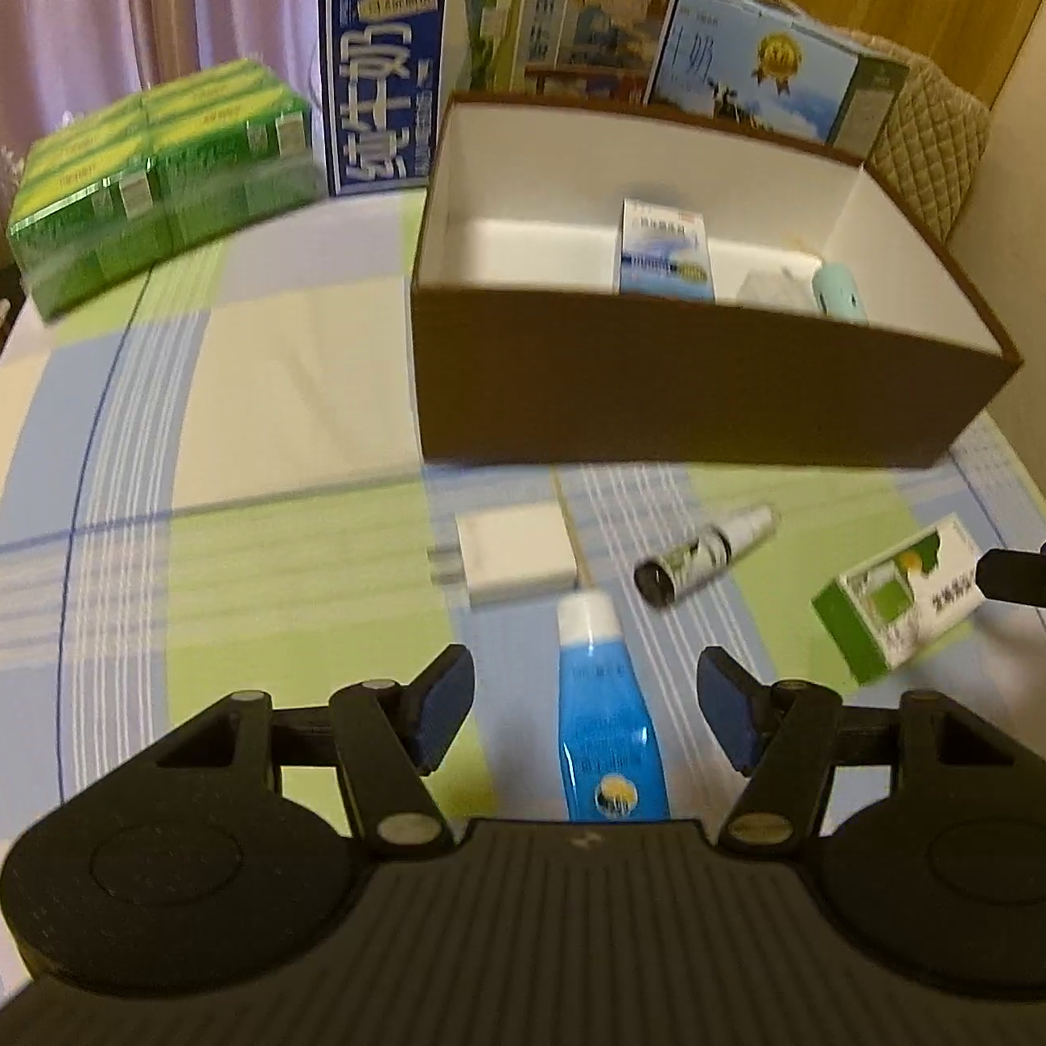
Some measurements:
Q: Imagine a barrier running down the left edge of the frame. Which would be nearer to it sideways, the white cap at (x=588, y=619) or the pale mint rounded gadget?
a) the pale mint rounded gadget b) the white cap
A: b)
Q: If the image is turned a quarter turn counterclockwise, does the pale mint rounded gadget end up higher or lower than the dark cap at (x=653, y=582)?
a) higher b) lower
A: a)
